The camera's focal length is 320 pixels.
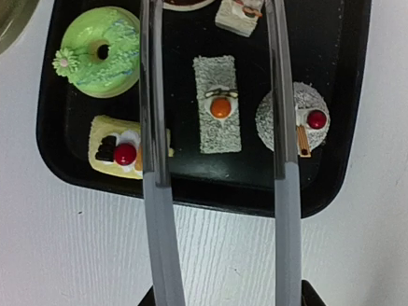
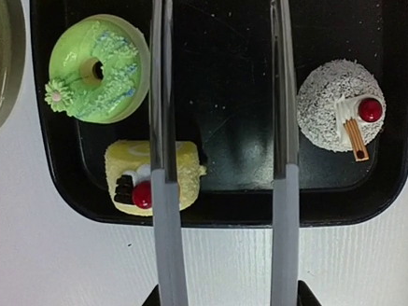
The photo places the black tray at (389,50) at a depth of 16.6cm.
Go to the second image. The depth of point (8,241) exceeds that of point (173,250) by 20.1cm.
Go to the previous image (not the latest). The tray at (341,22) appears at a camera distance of 22.6cm.
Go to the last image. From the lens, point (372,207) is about 18.5cm away.
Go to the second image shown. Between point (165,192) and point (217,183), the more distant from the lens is point (217,183).
